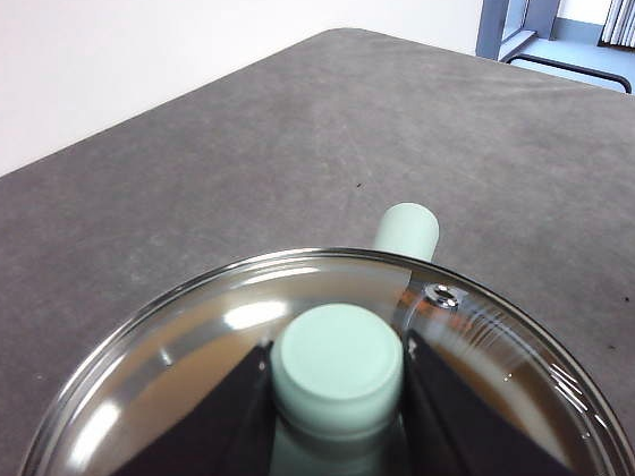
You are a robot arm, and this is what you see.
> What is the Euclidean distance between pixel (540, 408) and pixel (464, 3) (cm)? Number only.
127.7
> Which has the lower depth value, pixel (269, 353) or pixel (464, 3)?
pixel (269, 353)
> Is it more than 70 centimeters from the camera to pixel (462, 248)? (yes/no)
No.
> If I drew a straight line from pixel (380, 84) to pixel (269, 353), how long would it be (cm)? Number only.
62.3
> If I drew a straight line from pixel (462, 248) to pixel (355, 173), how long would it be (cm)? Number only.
14.3
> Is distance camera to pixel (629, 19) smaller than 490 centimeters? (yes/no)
Yes.
